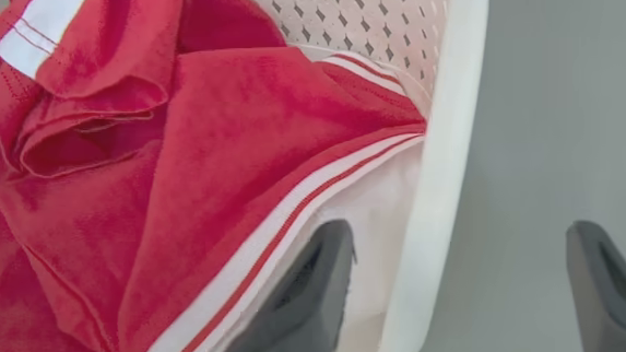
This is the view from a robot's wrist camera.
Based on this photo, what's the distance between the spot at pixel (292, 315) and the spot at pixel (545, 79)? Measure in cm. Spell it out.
twenty-two centimetres
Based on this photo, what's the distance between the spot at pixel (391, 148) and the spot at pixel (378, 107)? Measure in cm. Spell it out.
three centimetres
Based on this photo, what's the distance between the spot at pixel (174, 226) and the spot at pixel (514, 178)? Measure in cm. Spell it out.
fifteen centimetres
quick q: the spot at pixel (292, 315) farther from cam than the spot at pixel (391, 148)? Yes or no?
no
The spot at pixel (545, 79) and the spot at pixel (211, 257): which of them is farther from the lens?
the spot at pixel (545, 79)
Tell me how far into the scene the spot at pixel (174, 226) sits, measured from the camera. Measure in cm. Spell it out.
twenty-one centimetres
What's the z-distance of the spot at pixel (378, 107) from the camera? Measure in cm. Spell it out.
twenty-five centimetres
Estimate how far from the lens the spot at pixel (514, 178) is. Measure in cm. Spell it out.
twenty-five centimetres
